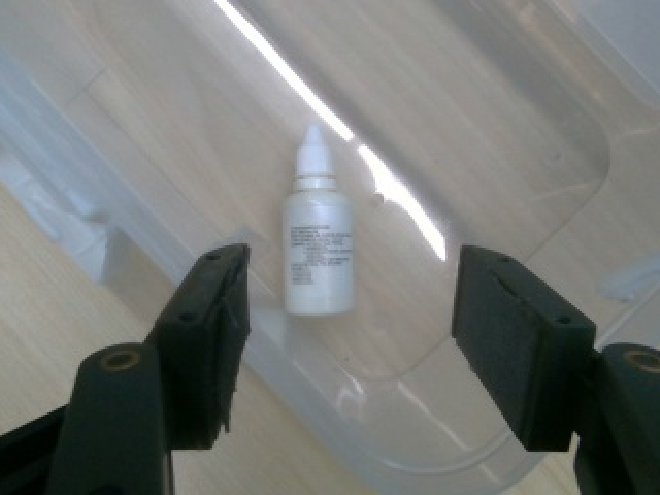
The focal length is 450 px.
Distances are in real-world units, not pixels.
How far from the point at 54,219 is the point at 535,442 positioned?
16.8 centimetres

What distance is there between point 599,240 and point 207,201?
0.195 metres

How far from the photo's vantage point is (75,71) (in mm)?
218

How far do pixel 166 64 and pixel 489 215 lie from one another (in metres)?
0.178

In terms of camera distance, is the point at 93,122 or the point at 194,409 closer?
the point at 194,409

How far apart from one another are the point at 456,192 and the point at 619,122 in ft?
0.296

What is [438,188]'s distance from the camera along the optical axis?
0.738 feet

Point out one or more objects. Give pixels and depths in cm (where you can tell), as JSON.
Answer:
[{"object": "clear box", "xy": [543, 114]}, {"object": "small bottle", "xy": [318, 240], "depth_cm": 18.8}]

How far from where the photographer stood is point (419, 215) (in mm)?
224

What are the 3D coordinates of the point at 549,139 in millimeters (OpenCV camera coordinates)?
(110, -54, 228)

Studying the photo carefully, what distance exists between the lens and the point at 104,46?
219 mm

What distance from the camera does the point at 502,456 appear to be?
0.215 metres

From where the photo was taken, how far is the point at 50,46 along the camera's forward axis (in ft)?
0.717

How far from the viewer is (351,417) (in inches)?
8.63

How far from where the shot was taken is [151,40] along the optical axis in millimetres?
220

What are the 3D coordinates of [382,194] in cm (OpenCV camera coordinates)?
(2.6, -2.6, 22.3)
